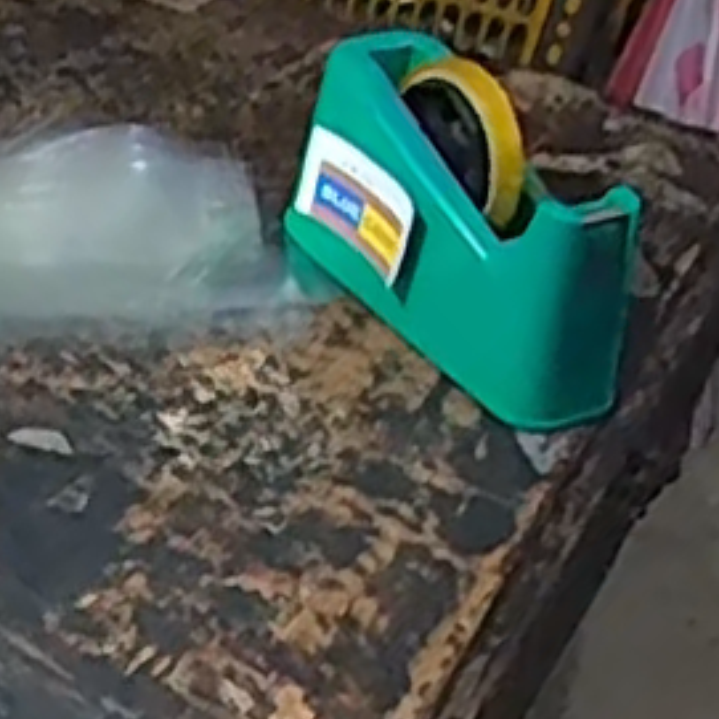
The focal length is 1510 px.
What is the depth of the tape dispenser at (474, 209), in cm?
71.6
